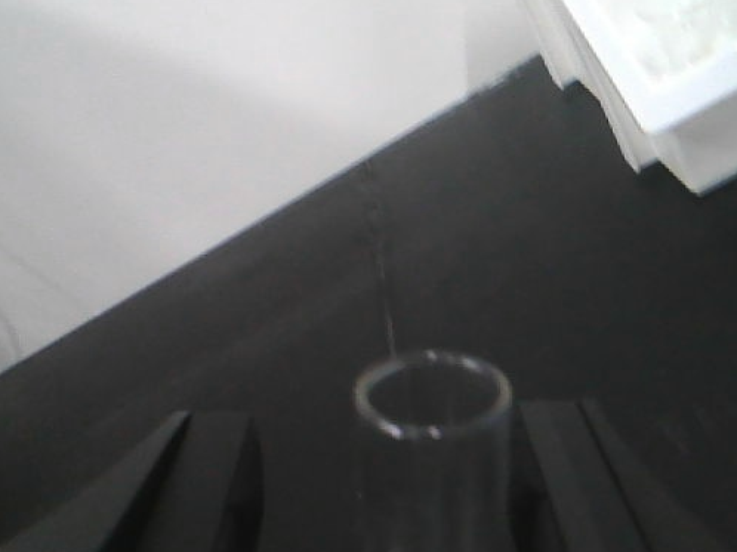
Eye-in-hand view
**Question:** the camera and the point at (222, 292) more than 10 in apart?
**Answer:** yes

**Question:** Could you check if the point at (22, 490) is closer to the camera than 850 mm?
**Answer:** yes

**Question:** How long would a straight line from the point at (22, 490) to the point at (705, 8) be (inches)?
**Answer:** 22 in

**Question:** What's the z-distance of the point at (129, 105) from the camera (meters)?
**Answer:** 0.58 m

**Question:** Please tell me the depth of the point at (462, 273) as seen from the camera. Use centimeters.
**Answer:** 41 cm

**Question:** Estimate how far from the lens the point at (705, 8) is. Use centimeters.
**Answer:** 44 cm

